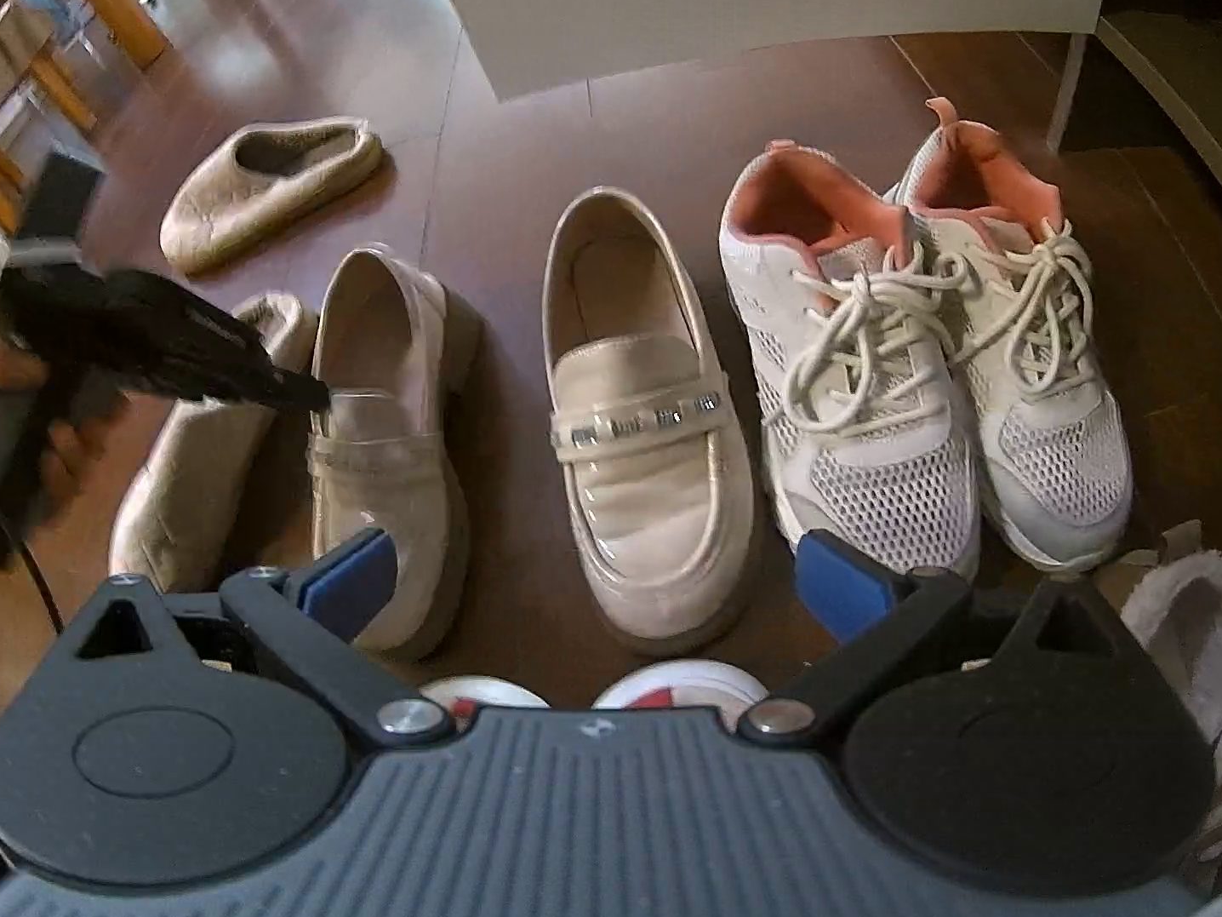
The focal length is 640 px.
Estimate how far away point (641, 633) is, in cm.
27.2
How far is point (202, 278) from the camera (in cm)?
54.6
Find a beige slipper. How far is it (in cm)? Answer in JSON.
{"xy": [175, 517], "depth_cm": 34.5}
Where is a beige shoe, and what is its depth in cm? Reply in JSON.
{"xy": [648, 440], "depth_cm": 28.3}
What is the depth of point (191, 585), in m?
0.358
